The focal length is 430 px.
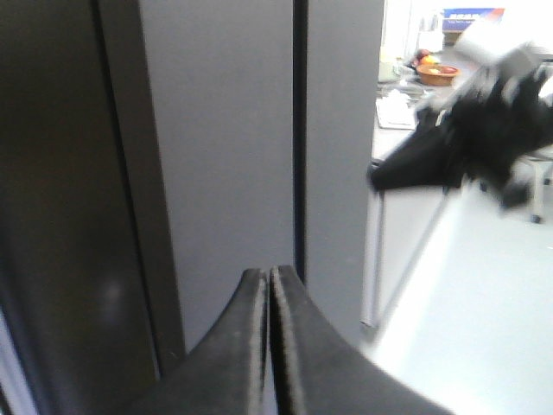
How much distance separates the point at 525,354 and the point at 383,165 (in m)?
1.81

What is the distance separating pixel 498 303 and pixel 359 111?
148.5cm

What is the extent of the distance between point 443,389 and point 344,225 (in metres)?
0.85

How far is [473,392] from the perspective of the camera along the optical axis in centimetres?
159.7

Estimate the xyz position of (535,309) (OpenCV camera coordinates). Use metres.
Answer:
(1.206, 0.543, 1.936)

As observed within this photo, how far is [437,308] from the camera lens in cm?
201.2

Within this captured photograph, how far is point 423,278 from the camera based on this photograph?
7.265 feet

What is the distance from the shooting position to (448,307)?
201.5 centimetres

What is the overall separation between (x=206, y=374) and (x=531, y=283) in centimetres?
240.9

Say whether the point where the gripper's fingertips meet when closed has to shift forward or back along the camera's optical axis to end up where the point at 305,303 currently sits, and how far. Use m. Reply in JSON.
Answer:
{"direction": "back", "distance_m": 0.026}

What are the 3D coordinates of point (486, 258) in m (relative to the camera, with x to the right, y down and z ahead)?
(1.151, 0.371, 2.263)

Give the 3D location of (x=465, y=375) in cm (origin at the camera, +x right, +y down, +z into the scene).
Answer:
(76.6, 72.4, 166.4)

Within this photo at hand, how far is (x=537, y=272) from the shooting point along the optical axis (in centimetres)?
211.8

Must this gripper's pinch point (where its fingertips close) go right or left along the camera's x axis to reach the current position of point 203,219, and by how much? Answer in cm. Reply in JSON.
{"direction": "left", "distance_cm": 9.7}

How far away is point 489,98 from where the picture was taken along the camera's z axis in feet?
1.08

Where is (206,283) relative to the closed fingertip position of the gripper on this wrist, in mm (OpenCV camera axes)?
(-98, 122, 566)

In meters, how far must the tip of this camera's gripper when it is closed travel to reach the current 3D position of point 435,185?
0.29

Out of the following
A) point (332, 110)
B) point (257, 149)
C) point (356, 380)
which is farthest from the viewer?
point (332, 110)

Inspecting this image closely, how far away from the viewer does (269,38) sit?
672 millimetres

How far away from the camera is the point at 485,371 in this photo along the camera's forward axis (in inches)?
66.22

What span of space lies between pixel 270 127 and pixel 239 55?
0.14m

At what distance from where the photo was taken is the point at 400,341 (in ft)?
6.01

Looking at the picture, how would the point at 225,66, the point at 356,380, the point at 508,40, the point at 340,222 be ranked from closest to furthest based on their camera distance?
the point at 356,380 < the point at 508,40 < the point at 225,66 < the point at 340,222

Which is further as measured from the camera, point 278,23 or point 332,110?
point 332,110

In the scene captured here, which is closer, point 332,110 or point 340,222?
point 332,110

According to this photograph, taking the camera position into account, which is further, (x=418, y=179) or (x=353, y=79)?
(x=353, y=79)

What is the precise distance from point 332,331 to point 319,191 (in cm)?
92.8
